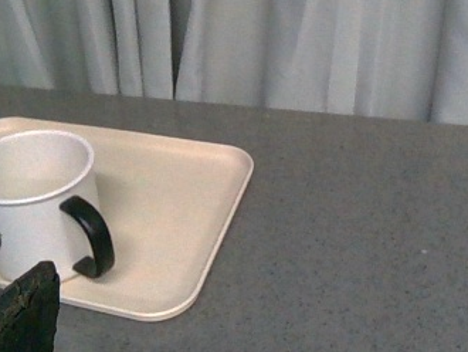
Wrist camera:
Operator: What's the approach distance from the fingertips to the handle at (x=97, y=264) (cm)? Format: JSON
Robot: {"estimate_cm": 23.2}
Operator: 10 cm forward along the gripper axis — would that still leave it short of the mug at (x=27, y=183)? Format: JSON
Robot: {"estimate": true}
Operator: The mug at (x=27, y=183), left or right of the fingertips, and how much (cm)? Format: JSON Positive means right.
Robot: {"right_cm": -18.8}
